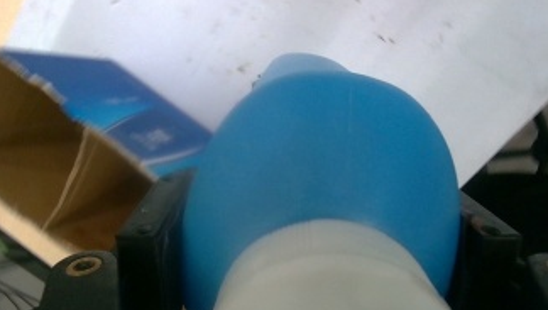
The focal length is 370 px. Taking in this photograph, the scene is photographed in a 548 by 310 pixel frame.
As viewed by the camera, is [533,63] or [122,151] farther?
[533,63]

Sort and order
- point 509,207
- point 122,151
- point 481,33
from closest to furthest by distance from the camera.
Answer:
point 122,151
point 481,33
point 509,207

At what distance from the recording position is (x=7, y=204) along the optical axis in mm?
275

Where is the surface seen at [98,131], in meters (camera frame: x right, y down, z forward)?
(-0.123, -0.017, 0.254)

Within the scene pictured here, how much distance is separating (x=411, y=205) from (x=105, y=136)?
233 millimetres

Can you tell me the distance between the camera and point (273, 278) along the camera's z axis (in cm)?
5.4

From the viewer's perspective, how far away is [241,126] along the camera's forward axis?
0.079m

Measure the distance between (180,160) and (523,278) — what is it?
0.262 metres

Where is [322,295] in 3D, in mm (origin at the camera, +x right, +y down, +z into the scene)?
(7, 19, 50)

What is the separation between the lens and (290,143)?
0.241 feet

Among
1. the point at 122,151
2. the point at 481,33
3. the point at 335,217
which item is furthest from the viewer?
the point at 481,33

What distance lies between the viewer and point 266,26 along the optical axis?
0.380 meters

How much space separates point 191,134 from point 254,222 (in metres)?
0.307

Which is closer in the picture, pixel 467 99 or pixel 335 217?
pixel 335 217

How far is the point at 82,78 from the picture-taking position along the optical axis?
311 mm

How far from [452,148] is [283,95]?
35.6cm

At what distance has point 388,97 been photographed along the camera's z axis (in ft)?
0.262

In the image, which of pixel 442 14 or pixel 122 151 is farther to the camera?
pixel 442 14

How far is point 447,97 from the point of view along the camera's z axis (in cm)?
37.4

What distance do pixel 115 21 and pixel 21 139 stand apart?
0.159 metres

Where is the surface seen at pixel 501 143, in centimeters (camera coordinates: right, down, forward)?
(22.9, -1.2, 37.7)

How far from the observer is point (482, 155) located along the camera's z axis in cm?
38.2

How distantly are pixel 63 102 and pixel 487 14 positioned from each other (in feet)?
1.228
